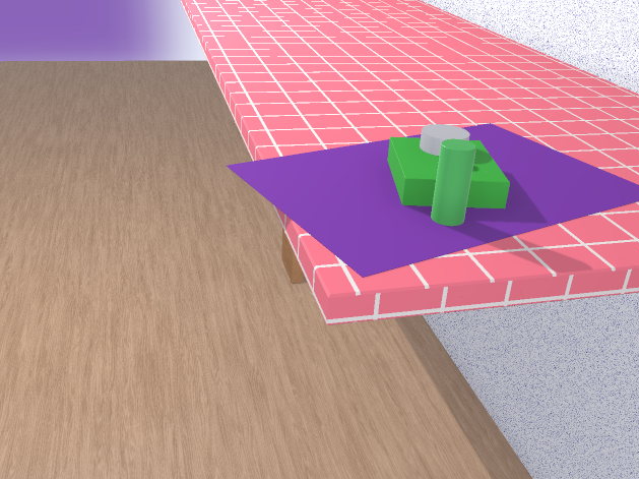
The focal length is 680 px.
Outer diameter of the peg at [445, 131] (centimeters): 5
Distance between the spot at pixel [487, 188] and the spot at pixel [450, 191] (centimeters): 7
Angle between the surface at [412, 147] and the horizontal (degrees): 0
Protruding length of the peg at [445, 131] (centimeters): 2
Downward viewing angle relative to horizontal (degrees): 27
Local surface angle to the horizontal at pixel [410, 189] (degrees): 90
